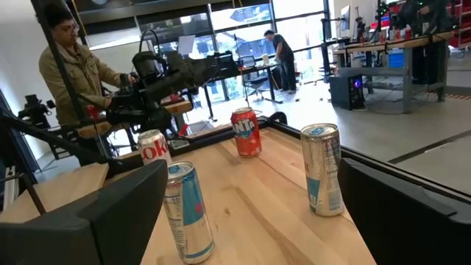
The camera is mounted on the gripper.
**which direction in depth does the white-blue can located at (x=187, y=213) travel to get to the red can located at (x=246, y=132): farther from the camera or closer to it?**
Farther.

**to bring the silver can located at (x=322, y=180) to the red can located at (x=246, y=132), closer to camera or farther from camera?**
Farther.

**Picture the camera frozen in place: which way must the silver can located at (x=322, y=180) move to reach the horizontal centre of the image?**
Left.

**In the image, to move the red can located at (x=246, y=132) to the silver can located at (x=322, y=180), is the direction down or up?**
Down.

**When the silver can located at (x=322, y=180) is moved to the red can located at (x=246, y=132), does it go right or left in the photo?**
Left.

